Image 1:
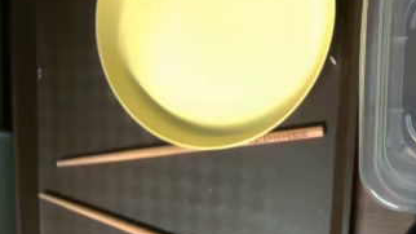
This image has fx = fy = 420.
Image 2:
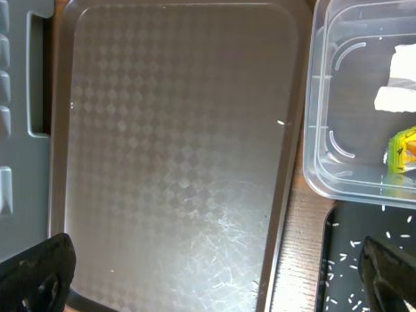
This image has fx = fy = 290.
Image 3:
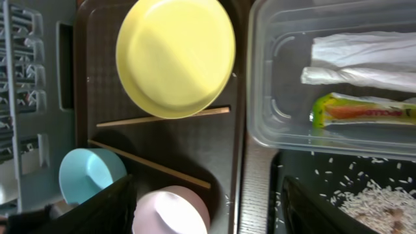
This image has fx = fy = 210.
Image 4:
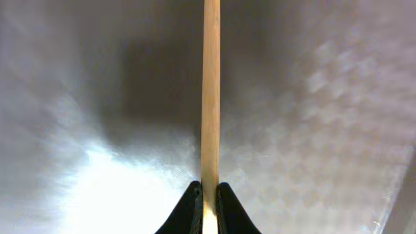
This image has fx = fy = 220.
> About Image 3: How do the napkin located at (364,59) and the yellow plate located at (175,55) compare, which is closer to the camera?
napkin
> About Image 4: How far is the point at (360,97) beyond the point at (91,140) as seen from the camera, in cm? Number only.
3.6
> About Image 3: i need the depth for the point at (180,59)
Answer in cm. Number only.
31.1
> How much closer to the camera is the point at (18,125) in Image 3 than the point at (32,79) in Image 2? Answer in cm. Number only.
5.2
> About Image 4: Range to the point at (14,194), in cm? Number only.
10.4
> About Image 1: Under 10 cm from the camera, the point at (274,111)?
no
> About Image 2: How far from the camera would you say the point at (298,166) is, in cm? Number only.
28.0
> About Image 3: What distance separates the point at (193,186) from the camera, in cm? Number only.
32.5
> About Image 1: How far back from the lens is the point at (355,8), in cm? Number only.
27.2
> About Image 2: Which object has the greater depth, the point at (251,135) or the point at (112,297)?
point at (112,297)
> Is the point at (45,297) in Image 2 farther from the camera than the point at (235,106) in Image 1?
no
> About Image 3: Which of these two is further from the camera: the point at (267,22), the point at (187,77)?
point at (187,77)
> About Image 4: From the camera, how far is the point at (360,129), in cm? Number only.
15.0
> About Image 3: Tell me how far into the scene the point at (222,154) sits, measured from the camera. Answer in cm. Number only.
30.5
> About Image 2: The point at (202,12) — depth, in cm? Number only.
29.7
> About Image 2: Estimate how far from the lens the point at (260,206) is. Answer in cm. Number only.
29.7
